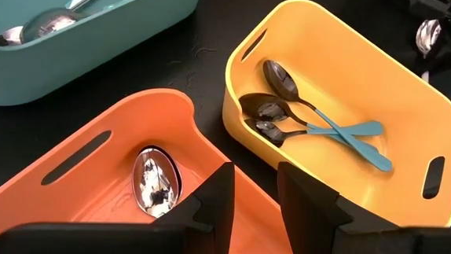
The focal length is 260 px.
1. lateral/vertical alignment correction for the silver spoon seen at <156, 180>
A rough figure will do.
Roughly 68 millimetres to the left and 50 millimetres down.
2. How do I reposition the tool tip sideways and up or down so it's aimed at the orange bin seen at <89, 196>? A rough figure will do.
Correction is 118 millimetres to the left and 59 millimetres down.
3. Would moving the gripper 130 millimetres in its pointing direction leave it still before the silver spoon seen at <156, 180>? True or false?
False.
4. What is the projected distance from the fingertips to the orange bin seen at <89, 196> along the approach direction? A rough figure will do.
64 millimetres more.
